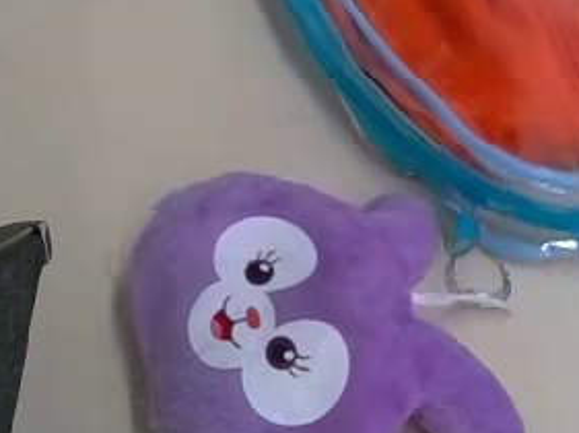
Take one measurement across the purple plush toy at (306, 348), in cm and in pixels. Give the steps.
Real size: about 6.8 cm
Edges: (151, 407), (411, 309)
Size in the image = sqrt((411 - 151)^2 + (407 - 309)^2) = 278 px
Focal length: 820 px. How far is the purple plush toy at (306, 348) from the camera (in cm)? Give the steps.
Distance = focal length * real size / size in the image = 820 * 6.8 / 278 = 20.1 cm
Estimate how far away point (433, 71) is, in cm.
28.0
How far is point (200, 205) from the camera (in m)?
0.224
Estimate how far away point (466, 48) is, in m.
0.282
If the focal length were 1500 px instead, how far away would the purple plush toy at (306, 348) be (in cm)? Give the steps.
Distance = focal length * real size / size in the image = 1500 * 6.8 / 278 = 36.7 cm
